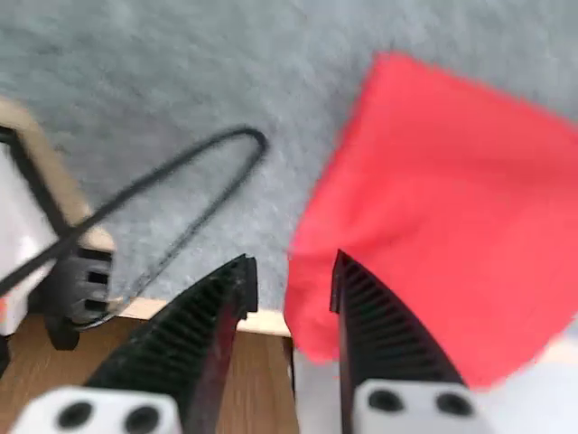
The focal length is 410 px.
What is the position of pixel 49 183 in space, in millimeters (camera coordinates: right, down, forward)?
(-97, -11, 171)

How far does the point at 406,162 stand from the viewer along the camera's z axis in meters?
0.186

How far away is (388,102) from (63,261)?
0.160 m

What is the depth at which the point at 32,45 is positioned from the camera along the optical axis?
5.80 inches

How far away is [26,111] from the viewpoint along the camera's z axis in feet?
0.516

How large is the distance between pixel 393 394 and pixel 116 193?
0.142 m

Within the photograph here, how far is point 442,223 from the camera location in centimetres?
20.5

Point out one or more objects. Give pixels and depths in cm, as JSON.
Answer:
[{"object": "flat red cloth", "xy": [452, 199], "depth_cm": 19.8}]

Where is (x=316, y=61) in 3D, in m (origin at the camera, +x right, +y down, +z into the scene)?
(0.013, -0.060, 0.164)

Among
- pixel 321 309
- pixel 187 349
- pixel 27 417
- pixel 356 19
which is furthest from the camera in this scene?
pixel 321 309

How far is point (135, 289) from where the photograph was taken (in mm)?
201

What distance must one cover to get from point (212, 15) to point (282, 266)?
117mm

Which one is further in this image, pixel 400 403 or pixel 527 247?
pixel 527 247

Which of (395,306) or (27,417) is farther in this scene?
(395,306)

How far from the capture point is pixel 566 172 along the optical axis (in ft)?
0.656

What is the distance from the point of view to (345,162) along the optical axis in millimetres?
182

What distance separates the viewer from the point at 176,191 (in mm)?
181

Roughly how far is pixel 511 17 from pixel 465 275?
12.6cm
